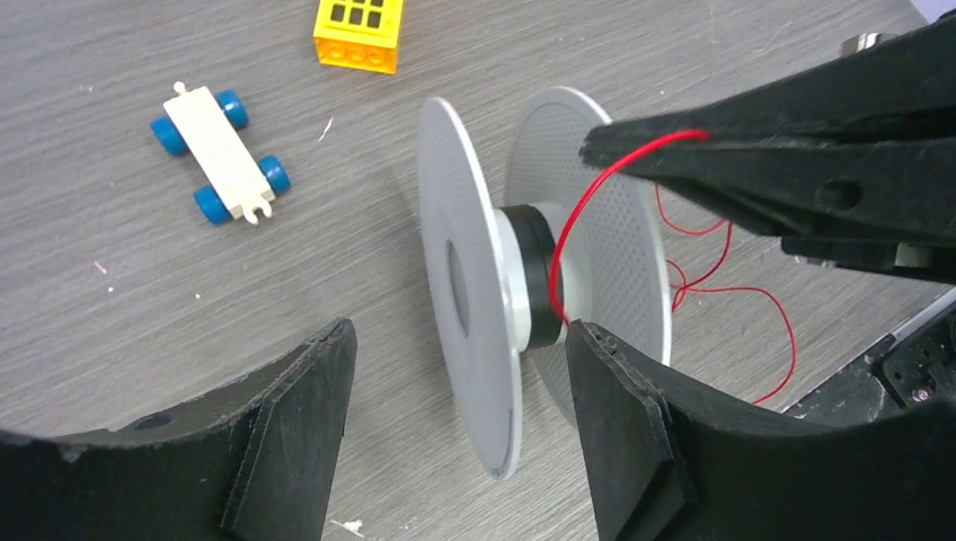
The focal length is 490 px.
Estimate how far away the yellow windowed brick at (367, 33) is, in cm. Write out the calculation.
Actual span ≈ 6.4 cm
Edge pixels: (315, 28), (398, 37)
Span in the image = sqrt((398 - 315)^2 + (37 - 28)^2) = 83 px
Distance from the camera = focal length * actual span / span in the image = 490 * 6.4 / 83 = 37.8 cm
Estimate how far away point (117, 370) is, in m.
0.32
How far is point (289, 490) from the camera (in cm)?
9.0
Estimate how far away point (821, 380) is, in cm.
40.1
